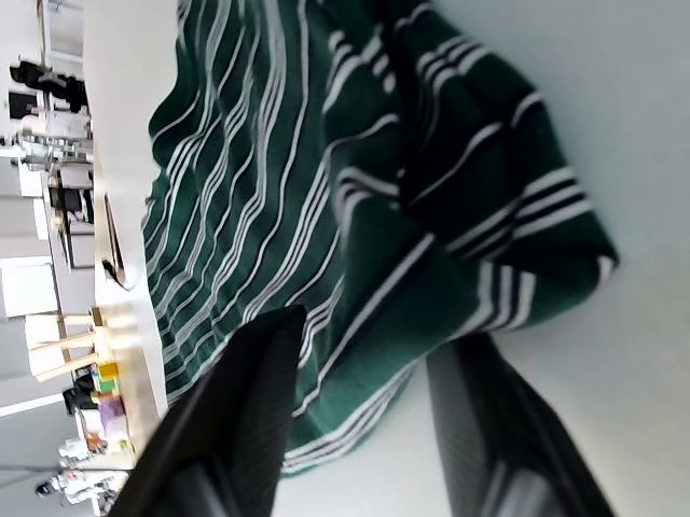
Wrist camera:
Tell me the distance from the viewpoint to the cloth at x=356, y=183. Roughly is fine. That's 3 inches.
how far away is the spot at pixel x=349, y=111 from the camera in this shot
Roughly is fine. Its depth is about 4 inches.
